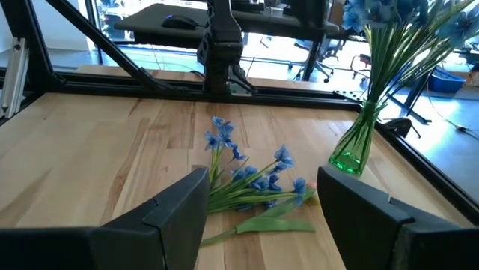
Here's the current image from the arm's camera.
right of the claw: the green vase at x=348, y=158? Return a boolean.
True
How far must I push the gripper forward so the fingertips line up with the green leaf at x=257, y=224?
14.3 cm.
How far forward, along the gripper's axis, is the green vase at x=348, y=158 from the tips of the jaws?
26.8 cm.
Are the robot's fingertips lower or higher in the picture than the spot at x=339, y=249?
Higher.
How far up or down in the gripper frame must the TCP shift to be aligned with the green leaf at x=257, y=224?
14.9 cm down.
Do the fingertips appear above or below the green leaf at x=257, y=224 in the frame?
Above.
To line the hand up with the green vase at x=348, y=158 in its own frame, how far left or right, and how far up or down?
16.2 cm right, 12.1 cm down.
